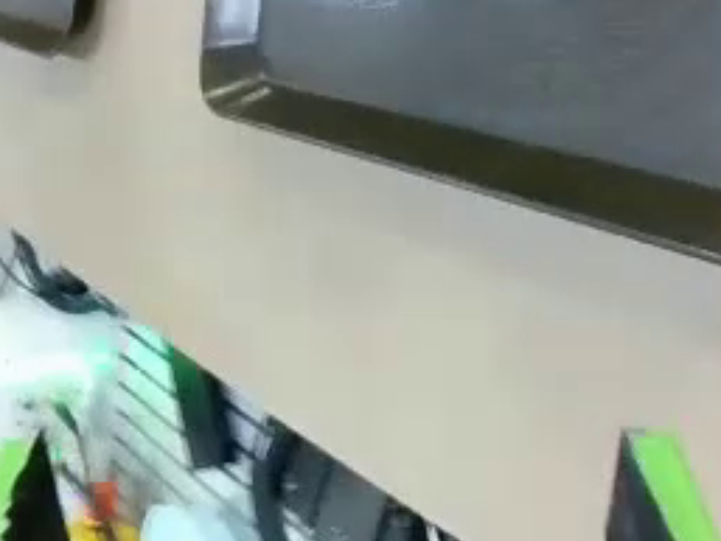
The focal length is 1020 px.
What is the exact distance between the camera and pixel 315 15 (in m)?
0.48

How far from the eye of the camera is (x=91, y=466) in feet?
3.24

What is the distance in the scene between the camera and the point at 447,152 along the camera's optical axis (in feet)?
1.32

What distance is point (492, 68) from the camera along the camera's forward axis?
39.8 centimetres

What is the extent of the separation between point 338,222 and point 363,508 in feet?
0.94

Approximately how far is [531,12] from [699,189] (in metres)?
0.10

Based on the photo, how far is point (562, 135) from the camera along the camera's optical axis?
0.38 m

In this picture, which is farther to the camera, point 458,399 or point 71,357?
point 71,357

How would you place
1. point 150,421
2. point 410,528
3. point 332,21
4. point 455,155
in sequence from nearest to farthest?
point 455,155, point 332,21, point 410,528, point 150,421

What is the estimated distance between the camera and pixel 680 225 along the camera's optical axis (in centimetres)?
32.0

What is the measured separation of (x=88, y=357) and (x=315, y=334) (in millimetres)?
556

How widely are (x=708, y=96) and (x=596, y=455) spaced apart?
14.4 centimetres

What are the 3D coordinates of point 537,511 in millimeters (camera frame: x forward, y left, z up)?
(409, -73, -100)

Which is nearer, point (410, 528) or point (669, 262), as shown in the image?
point (669, 262)

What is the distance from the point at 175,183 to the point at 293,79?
0.447ft

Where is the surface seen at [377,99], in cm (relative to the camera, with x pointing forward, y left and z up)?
(44.9, -0.8, 7.6)

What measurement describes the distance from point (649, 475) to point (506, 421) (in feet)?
0.98

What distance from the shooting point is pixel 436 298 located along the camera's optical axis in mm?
443

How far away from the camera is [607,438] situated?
14.91 inches

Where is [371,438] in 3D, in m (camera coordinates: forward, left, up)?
(0.483, -0.006, -0.081)

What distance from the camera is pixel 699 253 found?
1.019ft

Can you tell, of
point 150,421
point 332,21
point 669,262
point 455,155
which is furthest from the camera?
point 150,421

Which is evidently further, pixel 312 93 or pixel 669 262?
pixel 312 93
